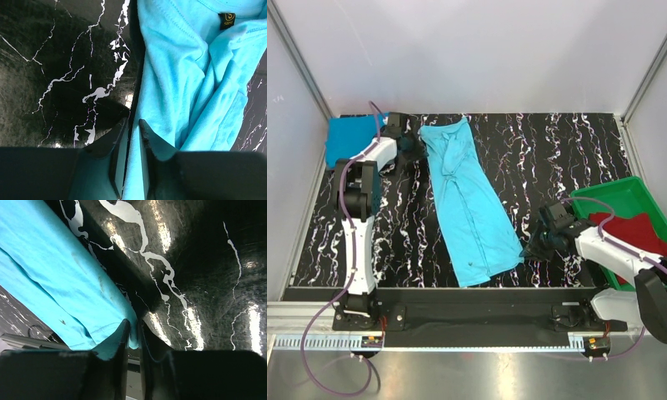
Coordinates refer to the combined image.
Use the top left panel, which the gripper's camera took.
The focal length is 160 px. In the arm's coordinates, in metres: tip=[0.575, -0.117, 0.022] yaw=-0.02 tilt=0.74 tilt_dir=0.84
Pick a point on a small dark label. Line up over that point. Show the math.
Small dark label: pixel (227, 20)
Where the gripper would land: (128, 119)
Error right in the picture ~ 0.108 m
Error up in the picture ~ 0.093 m
Picture right, in the arm's axes = (cos(yaw), sin(yaw)) = (cos(-0.02), sin(-0.02)) = (1.000, -0.020)
Picture up, in the arm's axes = (-sin(yaw), cos(yaw)) = (0.020, 1.000)
Move = error right * picture right + error up * picture up = 0.108 * (1.000, -0.020) + 0.093 * (0.020, 1.000) = (0.110, 0.091) m
New position = tip + move = (0.575, -0.117) + (0.110, 0.091) = (0.685, -0.026) m
Length of the move = sqrt(0.110**2 + 0.091**2) = 0.143 m
Lined up before moving (within 0.02 m)? 0.143 >= 0.02, so no
